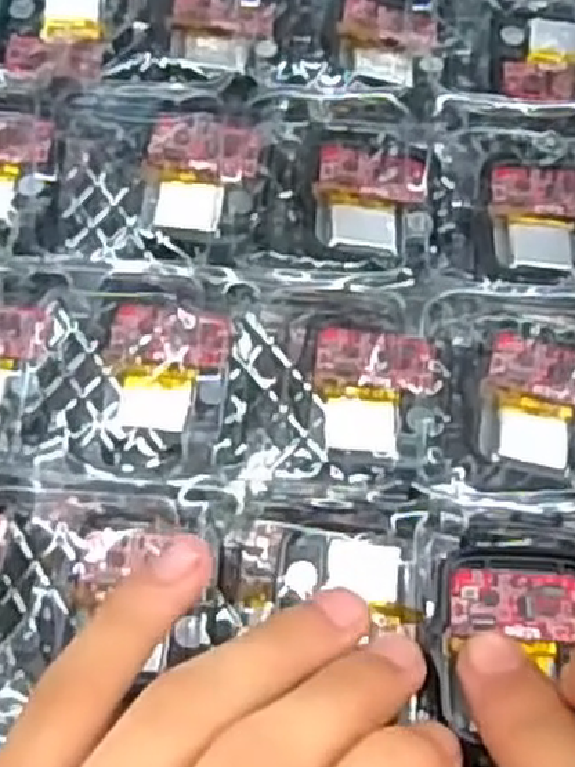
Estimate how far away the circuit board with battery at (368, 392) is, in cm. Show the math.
Edge pixels: (375, 329), (375, 458)
Physical span ≈ 3.2 cm
Span in the image = 458 - 329 = 129 px
Focal length ≈ 1050 px
Distance from the camera = focal length · physical span / span in the image = 1050 · 3.2 / 129 = 26.0 cm
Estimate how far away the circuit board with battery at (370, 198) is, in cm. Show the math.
Edge pixels: (370, 143), (370, 253)
Physical span ≈ 3.0 cm
Span in the image = 253 - 143 = 110 px
Distance from the camera = focal length · physical span / span in the image = 1050 · 3.0 / 110 = 28.6 cm
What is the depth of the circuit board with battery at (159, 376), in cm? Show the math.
Edge pixels: (164, 302), (164, 450)
Physical span ≈ 3.6 cm
Span in the image = 450 - 302 = 148 px
Distance from the camera = focal length · physical span / span in the image = 1050 · 3.6 / 148 = 25.5 cm
